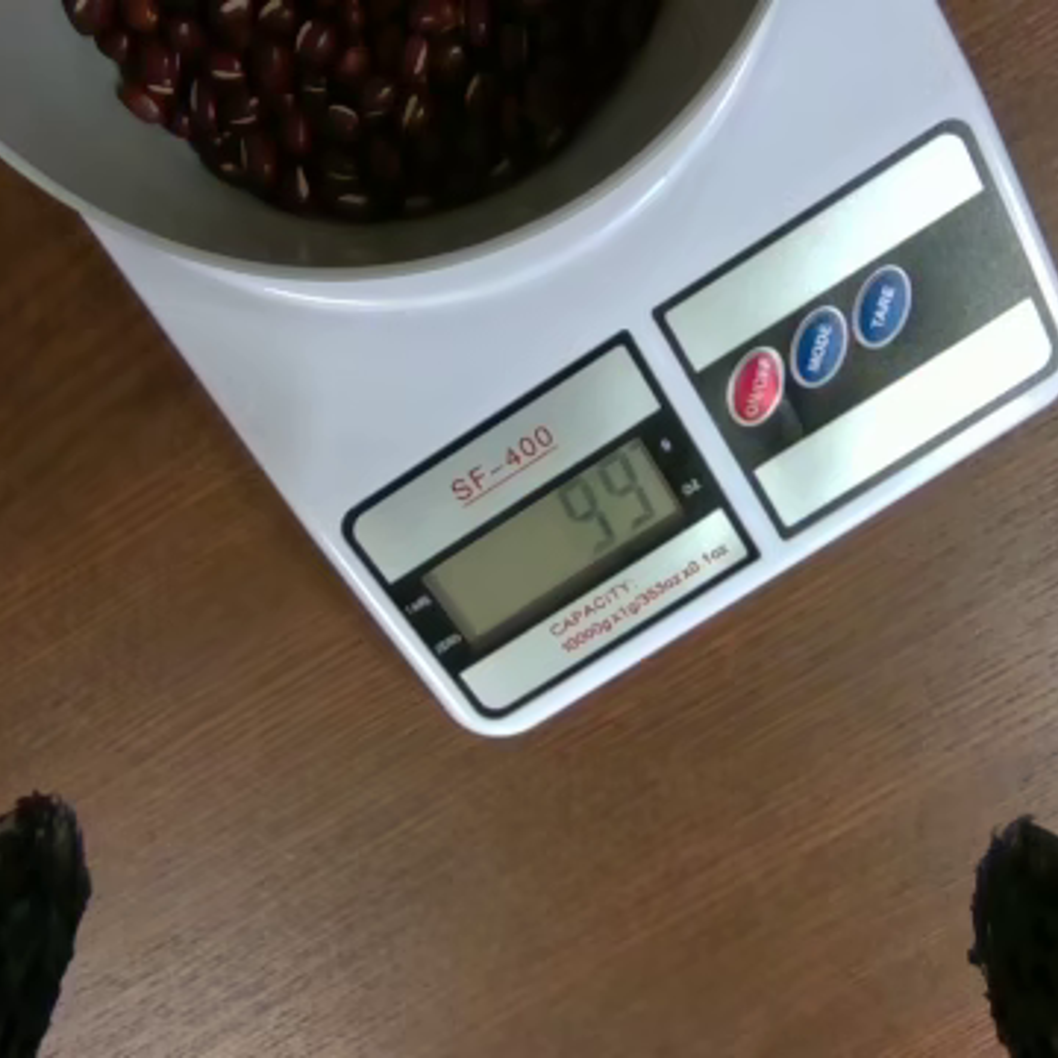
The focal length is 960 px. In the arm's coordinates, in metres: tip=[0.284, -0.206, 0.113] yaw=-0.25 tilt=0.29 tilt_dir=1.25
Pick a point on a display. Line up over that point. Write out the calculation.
Display: at (583, 524)
Where the gripper would land: (533, 609)
Gap right in the picture ~ 0.010 m
Gap up in the picture ~ 0.018 m
Picture right, in the arm's axes = (cos(yaw), sin(yaw)) = (cos(-0.25), sin(-0.25)) = (0.969, -0.247)
Picture up, in the arm's axes = (-sin(yaw), cos(yaw)) = (0.247, 0.969)
Move = gap right * picture right + gap up * picture up = 0.010 * (0.969, -0.247) + 0.018 * (0.247, 0.969) = (0.014, 0.015) m
Goal = tip + move = (0.284, -0.206) + (0.014, 0.015) = (0.298, -0.191) m
Distance to move = sqrt(0.014**2 + 0.015**2) = 0.021 m
Already lined up (within 0.02 m)? 0.021 >= 0.02, so no
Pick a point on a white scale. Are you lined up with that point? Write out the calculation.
White scale: at (577, 415)
Where the gripper would land: (533, 609)
Gap right in the picture ~ 0.008 m
Gap up in the picture ~ 0.040 m
Picture right, in the arm's axes = (cos(yaw), sin(yaw)) = (cos(-0.25), sin(-0.25)) = (0.969, -0.247)
Picture up, in the arm's axes = (-sin(yaw), cos(yaw)) = (0.247, 0.969)
Move = gap right * picture right + gap up * picture up = 0.008 * (0.969, -0.247) + 0.040 * (0.247, 0.969) = (0.018, 0.037) m
Goal = tip + move = (0.284, -0.206) + (0.018, 0.037) = (0.302, -0.169) m
Distance to move = sqrt(0.018**2 + 0.037**2) = 0.041 m
Lined up (within 0.02 m)? 0.041 >= 0.02, so no
